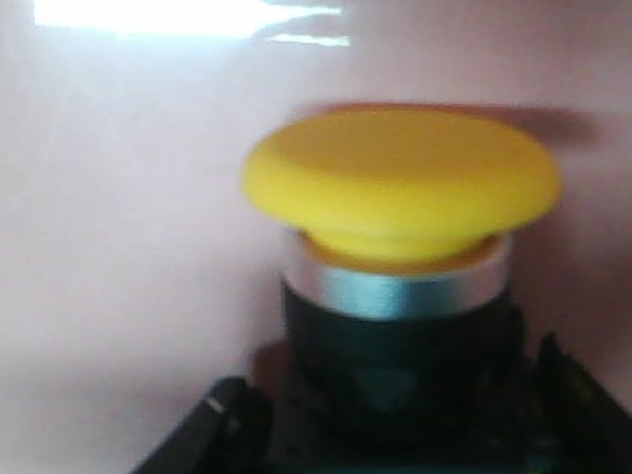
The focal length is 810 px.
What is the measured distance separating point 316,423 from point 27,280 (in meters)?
0.06

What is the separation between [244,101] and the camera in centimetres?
11.9

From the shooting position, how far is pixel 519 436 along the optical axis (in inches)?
3.67

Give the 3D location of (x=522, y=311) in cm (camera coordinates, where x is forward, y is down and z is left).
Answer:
(12.4, 1.2, -3.2)

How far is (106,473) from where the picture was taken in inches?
5.56

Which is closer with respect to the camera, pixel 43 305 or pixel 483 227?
pixel 483 227

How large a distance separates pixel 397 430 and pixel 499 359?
0.058 feet

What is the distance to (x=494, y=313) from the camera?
0.329 ft

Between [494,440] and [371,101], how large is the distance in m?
0.05

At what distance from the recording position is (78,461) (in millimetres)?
141

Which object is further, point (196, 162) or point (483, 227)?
point (196, 162)

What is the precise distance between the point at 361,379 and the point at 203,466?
21 mm

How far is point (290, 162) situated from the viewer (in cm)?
9.8

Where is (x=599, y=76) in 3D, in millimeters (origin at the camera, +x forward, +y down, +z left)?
(114, -23, -41)

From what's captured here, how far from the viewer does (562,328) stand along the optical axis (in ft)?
0.41

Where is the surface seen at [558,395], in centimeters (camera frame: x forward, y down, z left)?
(10.7, 2.1, -3.2)

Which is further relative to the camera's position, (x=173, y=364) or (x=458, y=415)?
(x=173, y=364)

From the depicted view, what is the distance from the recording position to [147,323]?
132 millimetres

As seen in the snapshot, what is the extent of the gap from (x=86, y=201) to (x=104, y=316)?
19 mm

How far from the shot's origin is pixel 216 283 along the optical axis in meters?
0.13
